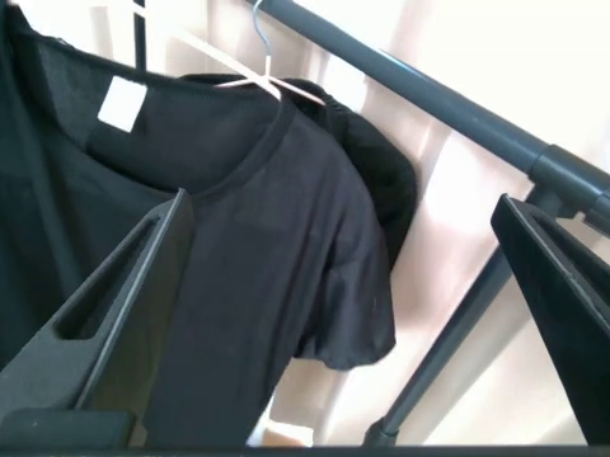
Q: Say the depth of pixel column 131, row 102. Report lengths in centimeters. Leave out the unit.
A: 43.4
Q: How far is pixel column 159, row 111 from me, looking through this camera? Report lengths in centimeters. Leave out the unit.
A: 43.9
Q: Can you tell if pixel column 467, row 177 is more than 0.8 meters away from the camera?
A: No.
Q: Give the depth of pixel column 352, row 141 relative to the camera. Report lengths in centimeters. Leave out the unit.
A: 48.8
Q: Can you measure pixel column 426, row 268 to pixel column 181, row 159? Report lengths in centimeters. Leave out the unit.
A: 37.9
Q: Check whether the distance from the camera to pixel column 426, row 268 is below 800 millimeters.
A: Yes.
